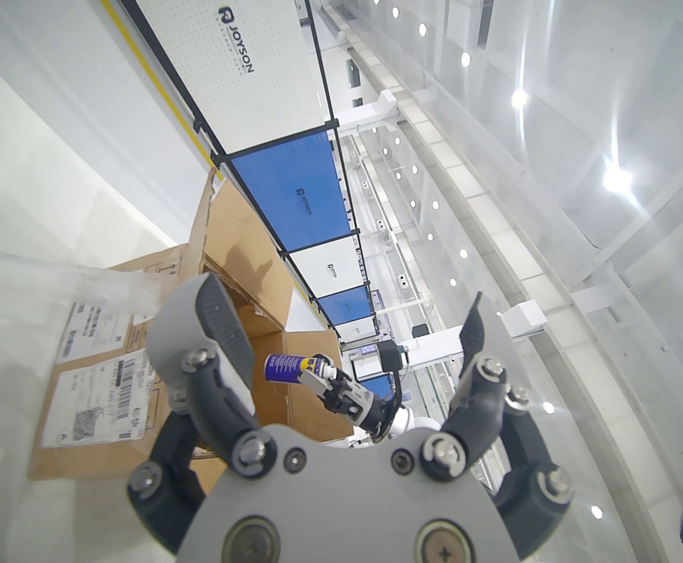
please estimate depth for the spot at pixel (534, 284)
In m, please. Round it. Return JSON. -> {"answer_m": 4.60}
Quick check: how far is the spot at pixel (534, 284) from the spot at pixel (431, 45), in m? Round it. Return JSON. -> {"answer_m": 5.66}
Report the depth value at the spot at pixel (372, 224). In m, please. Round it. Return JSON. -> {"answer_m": 7.19}
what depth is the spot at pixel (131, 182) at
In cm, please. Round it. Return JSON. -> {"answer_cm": 131}
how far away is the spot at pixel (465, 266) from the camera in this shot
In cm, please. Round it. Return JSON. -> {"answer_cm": 622}
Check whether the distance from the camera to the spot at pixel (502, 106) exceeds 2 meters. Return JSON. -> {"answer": true}
